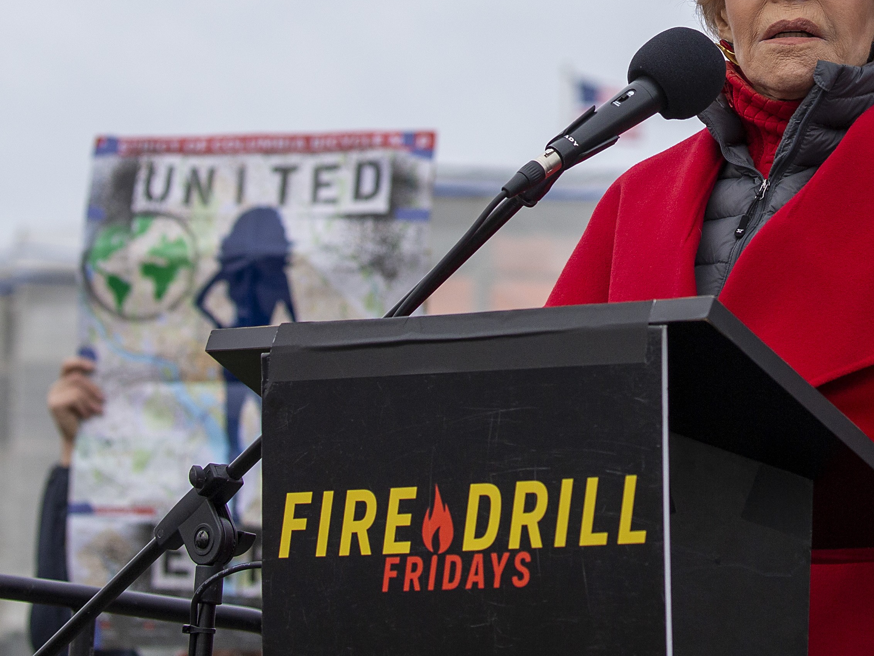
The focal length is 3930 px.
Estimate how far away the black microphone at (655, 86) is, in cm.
292.4
